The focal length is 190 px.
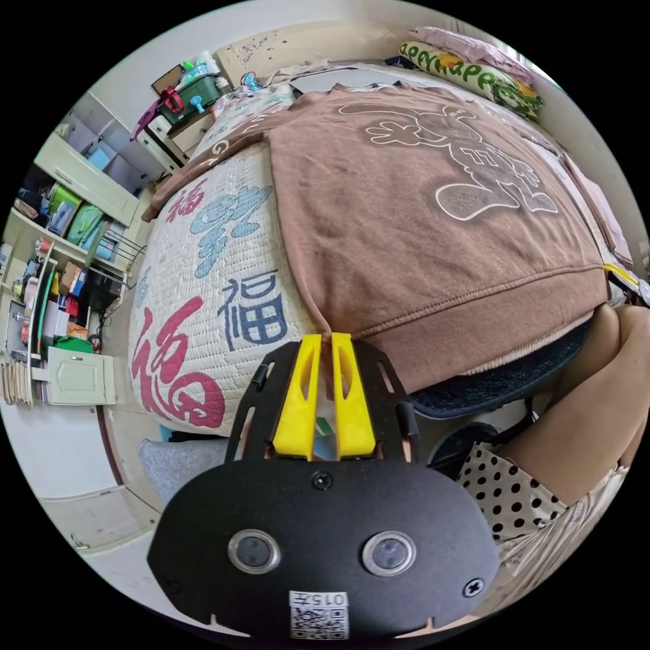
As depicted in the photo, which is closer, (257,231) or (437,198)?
(437,198)

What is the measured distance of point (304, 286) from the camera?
217 mm

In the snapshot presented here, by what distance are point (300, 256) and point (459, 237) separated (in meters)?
0.20

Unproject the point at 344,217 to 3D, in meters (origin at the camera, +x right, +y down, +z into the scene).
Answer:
(0.022, -0.151, 0.225)

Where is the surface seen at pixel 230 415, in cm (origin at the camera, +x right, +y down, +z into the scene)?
(-15.4, 13.1, 26.1)

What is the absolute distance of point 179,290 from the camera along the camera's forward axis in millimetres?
270

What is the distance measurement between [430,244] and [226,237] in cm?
31.9

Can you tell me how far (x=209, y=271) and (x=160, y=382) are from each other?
20.5cm

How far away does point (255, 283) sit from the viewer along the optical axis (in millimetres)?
247

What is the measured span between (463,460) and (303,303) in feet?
1.79

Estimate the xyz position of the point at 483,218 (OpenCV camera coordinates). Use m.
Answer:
(0.215, -0.158, 0.182)

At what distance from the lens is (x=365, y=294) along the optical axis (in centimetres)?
20.4

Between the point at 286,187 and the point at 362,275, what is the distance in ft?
0.68

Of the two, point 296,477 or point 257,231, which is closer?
point 296,477

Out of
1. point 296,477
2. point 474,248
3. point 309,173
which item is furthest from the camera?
point 309,173

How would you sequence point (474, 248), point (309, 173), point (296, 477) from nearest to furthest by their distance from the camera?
point (296, 477) → point (474, 248) → point (309, 173)

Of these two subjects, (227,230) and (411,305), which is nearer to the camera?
(411,305)

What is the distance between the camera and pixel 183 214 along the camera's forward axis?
0.34 metres

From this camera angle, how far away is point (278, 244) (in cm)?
25.9

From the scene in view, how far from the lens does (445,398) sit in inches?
7.79

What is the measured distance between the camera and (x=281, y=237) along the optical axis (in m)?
0.26

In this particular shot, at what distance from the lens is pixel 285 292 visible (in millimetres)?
235

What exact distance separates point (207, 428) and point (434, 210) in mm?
487
